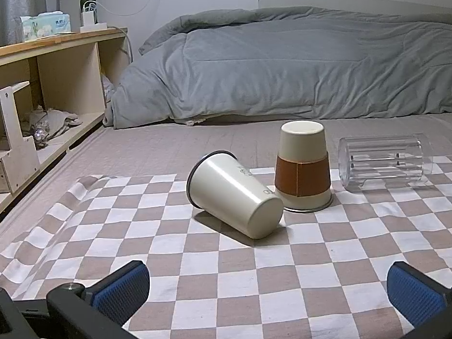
(1) If you swept your gaze across the photo from one side edge to the other, which edge, right or left, should you start from to reach the cream-and-brown cup at pixel (302, 173) as early as possible?
Solution: right
(2) Numbering the items starting from the image's left edge, which gets number 1, the cream-and-brown cup at pixel (302, 173) or the white cup at pixel (221, 186)?
Solution: the white cup
